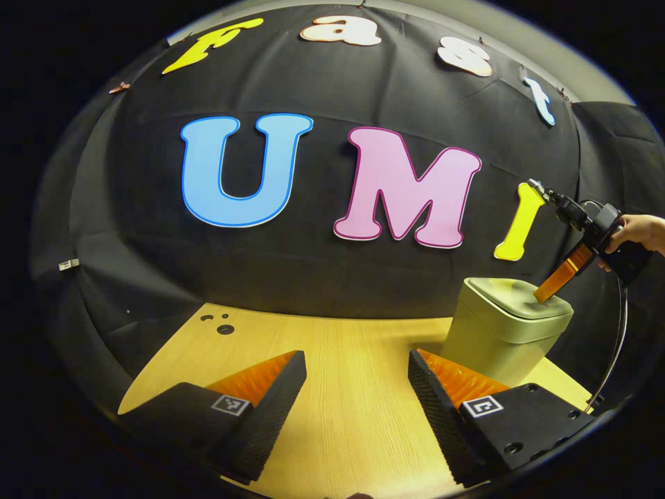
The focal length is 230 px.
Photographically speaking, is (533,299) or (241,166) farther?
(241,166)

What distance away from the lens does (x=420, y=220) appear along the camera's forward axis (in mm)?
512

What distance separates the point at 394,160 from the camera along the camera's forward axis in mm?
457

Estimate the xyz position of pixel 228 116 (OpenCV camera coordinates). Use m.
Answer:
(-0.261, -0.360, 0.397)

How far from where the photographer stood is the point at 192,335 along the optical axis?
1.579ft

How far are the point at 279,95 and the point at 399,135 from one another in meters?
0.306

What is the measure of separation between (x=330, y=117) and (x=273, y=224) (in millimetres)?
311

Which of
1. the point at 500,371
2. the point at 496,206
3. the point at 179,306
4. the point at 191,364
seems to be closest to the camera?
the point at 500,371

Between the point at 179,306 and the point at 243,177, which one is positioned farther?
the point at 179,306

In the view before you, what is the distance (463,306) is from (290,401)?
15.64 inches

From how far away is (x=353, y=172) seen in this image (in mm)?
469

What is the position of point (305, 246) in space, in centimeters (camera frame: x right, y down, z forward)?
(-6.7, -0.9, 53.6)

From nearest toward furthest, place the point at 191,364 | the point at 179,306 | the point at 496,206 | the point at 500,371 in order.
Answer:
1. the point at 500,371
2. the point at 191,364
3. the point at 496,206
4. the point at 179,306

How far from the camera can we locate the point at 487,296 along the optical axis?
30.7 centimetres

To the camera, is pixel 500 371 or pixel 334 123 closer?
pixel 500 371

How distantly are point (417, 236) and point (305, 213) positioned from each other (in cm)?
28.1

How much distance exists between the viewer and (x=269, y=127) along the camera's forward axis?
0.417 m

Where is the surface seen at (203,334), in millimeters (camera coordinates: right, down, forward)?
(-367, 259, 499)

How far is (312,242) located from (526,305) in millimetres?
476

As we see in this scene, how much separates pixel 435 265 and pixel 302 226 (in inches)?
14.96

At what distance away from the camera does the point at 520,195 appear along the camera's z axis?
18.58 inches

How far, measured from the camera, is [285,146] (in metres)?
0.437

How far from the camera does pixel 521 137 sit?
40.6cm
